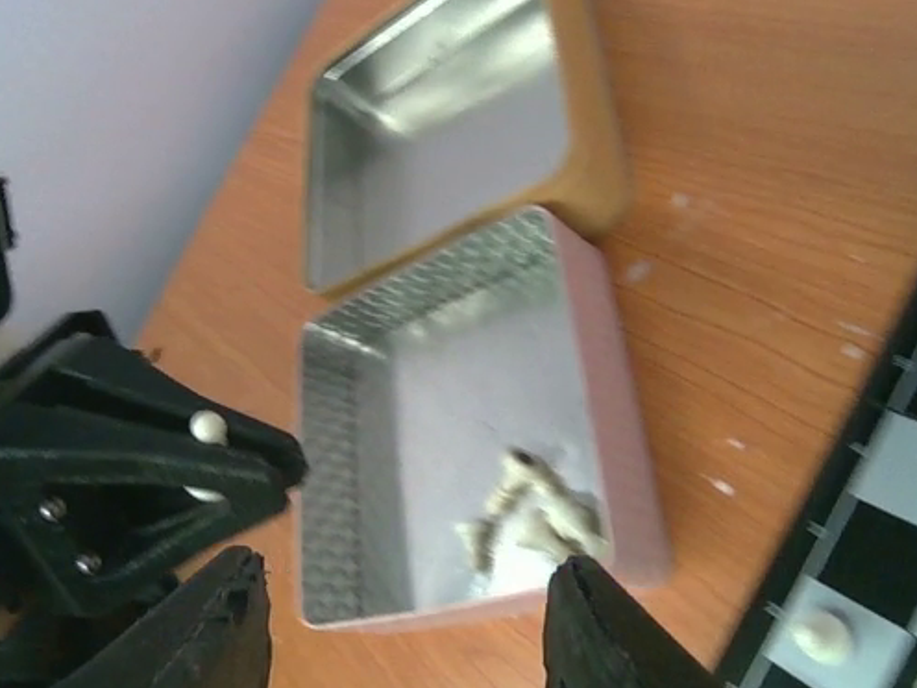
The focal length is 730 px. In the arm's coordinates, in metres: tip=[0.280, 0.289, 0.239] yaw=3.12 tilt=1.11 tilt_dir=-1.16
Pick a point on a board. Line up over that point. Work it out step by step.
Board: pixel (888, 548)
Where the gripper would land: (823, 645)
Gap right in the image ≈ 0.024 m
Gap up in the image ≈ 0.029 m
Image right, in the arm's axes = (cos(yaw), sin(yaw)) = (cos(3.12), sin(3.12)) = (-1.000, 0.022)
Image up, in the arm's axes = (-sin(yaw), cos(yaw)) = (-0.022, -1.000)
Move = gap right × image right + gap up × image up = 0.024 × (-1.000, 0.022) + 0.029 × (-0.022, -1.000) = (-0.025, -0.028) m
New position = tip + move = (0.280, 0.289) + (-0.025, -0.028) = (0.255, 0.261) m
Distance to move = √((-0.025)² + (-0.028)²) = 0.038 m
Lined up before moving (within 0.02 m)? 0.038 ≥ 0.02, so no
